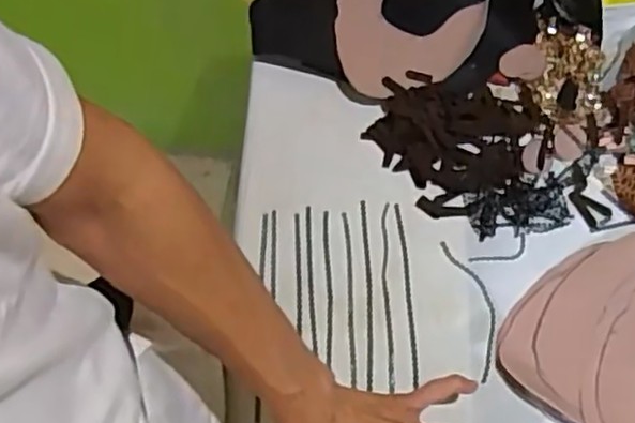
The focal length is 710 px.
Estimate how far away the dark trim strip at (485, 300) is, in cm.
65.3
